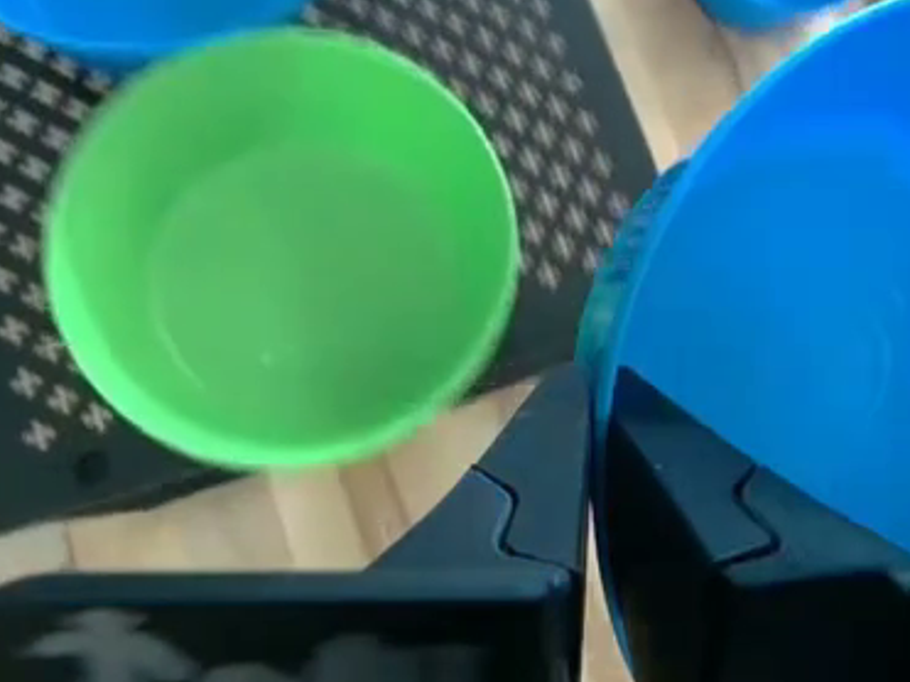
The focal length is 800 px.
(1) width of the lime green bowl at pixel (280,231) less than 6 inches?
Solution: Yep
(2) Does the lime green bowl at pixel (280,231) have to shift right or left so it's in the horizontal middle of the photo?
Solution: Right
